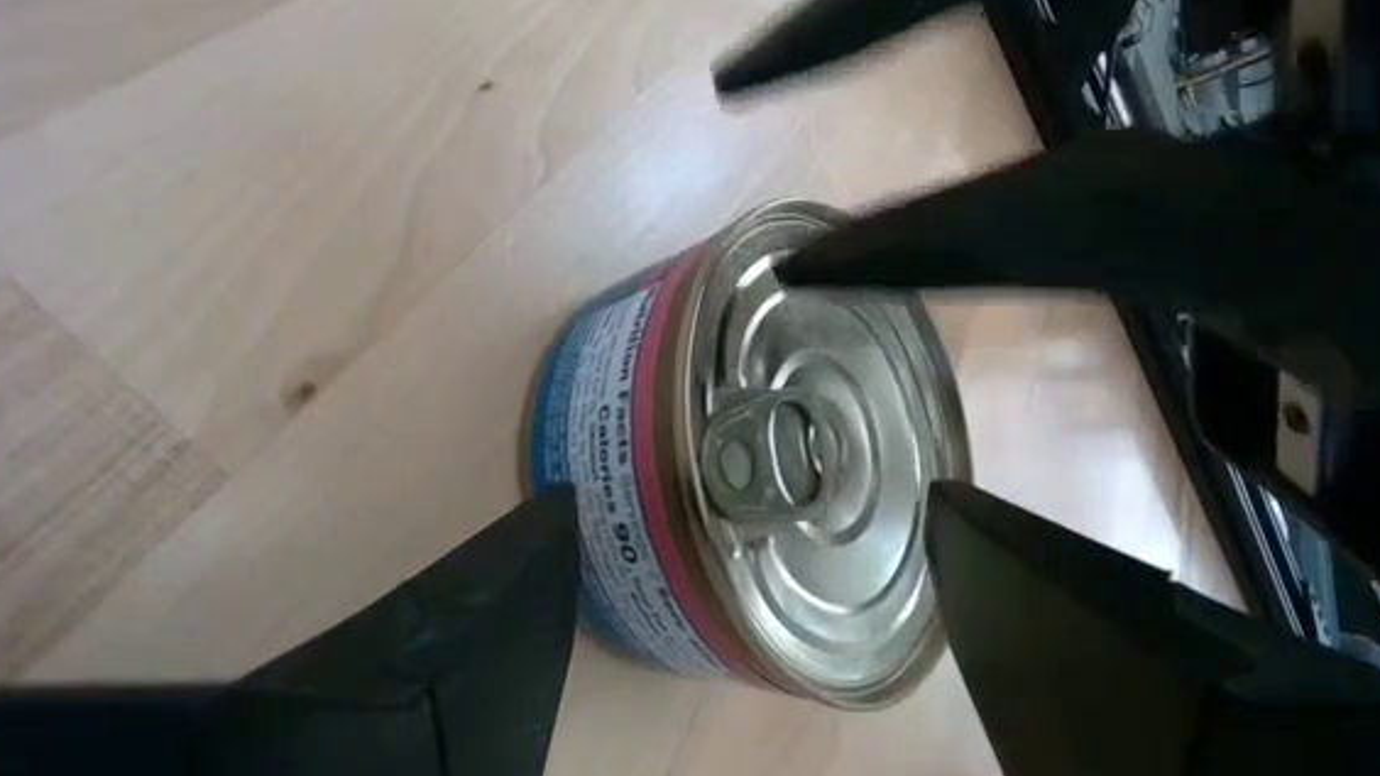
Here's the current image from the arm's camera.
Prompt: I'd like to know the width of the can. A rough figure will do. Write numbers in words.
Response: Nine centimetres.

